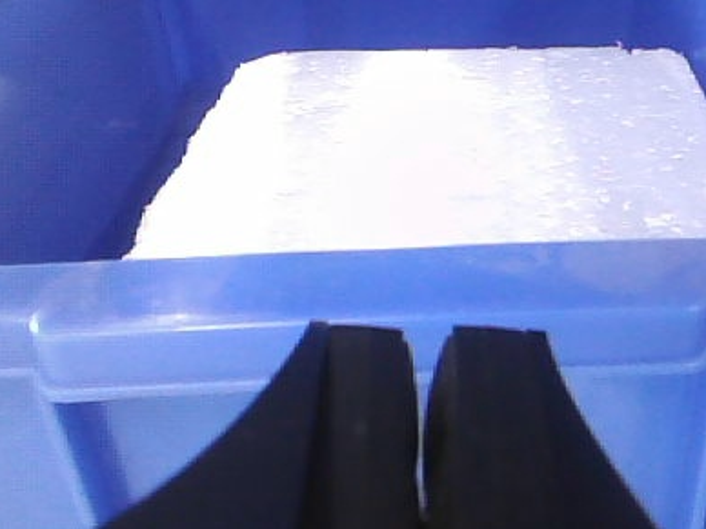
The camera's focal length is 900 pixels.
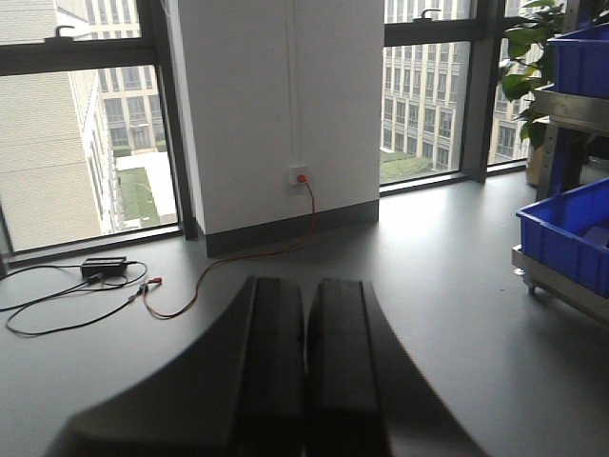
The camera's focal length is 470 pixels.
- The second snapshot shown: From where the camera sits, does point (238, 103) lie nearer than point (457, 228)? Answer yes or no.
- Yes.
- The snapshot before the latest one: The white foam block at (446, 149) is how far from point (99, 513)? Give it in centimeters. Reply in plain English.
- Just about 23.6 centimeters.
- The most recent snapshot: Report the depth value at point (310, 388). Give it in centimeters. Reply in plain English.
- Depth: 7.7 centimeters.
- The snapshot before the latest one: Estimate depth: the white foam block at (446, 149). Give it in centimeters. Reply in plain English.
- 39.6 centimeters or so.
